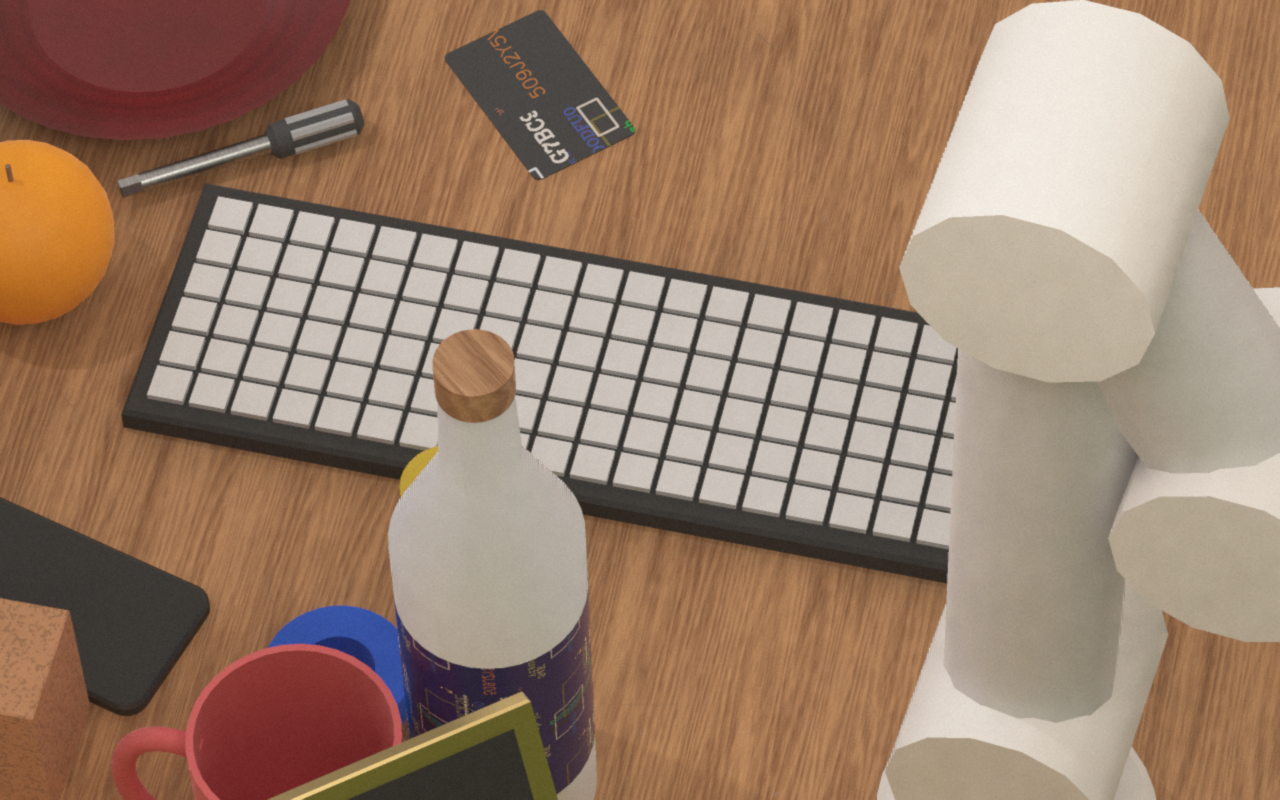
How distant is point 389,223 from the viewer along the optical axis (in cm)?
212.5

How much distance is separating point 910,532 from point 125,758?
0.357m

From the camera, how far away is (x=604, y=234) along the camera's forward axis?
2.137m

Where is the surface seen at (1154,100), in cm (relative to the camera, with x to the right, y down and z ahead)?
(16.9, -9.9, 156.4)

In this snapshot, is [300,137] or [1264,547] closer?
[1264,547]

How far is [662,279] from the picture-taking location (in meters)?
2.101

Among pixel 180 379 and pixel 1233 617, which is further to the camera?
pixel 180 379

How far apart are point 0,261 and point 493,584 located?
0.368m

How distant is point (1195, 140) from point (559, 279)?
22.57 inches

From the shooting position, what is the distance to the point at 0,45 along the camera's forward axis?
2190mm

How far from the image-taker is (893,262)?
83.68 inches

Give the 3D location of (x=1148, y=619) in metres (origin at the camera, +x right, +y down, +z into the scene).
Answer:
(0.198, 0.086, 1.851)

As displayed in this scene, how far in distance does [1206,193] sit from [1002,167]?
2.020ft

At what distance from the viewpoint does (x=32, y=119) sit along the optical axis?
7.059 ft

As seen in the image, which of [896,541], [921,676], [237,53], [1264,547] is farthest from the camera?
[237,53]

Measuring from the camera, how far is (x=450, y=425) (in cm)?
174.3

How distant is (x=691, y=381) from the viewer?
6.790 feet
